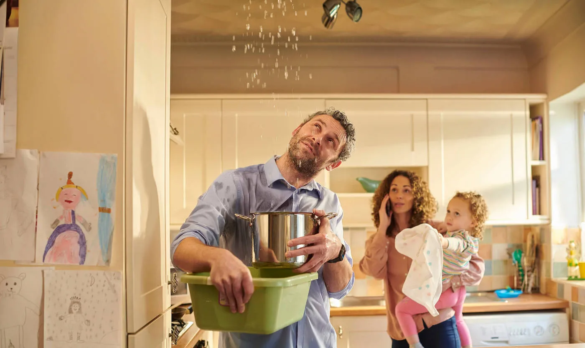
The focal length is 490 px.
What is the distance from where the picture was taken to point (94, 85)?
3.96ft

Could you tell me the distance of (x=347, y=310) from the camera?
3131mm

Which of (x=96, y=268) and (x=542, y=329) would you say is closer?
(x=96, y=268)

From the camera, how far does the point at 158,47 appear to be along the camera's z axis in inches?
60.4

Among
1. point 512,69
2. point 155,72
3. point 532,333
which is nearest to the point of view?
point 155,72

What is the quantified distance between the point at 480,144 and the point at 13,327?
314cm

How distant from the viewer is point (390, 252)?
2.69 metres

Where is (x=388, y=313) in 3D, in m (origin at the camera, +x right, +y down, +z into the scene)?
(0.52, 0.75, 2.66)

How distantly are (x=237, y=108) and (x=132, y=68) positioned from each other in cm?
220

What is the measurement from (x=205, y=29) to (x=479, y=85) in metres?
2.14

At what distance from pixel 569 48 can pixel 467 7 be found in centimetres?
77

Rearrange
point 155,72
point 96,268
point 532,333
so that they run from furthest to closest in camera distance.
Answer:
point 532,333 → point 155,72 → point 96,268

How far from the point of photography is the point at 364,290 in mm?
3697

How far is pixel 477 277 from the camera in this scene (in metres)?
2.64

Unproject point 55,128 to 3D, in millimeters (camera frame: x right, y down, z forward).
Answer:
(-575, -111, 1196)

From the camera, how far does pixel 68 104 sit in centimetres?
120

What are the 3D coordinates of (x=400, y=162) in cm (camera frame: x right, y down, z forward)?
(76, -8, 346)

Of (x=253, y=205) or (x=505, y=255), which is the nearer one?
(x=253, y=205)

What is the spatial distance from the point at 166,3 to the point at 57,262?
937mm

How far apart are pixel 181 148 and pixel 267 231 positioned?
7.38ft

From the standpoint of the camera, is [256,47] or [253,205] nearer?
[253,205]

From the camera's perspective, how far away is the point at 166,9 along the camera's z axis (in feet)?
5.50

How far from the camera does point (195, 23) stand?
3.30 metres
